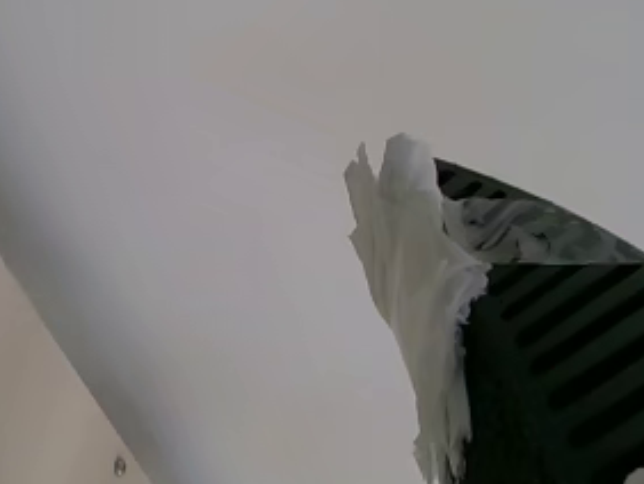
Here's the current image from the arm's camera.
1. Is the spot at (304, 297) set back farther from the camera than the spot at (405, 65)? Answer yes or no.
Yes.
2. Is the spot at (199, 206) set back farther from the camera than the spot at (97, 58)? Answer yes or no.
Yes.
3. For the log: distance between the spot at (304, 297) and the spot at (97, 58)?
21.8 centimeters or so.
4. Say how far the spot at (199, 206) is from the spot at (156, 158).
The distance is about 4.5 centimeters.
5. How far do you reckon the spot at (503, 126) is from the spot at (405, 65)?
Around 6.4 centimeters.
6. How far does the spot at (503, 126) lie from the point of view of this shot?
Close to 48.5 centimeters.
7. Depth reading at the spot at (156, 158)?
I'd say 52.7 centimeters.
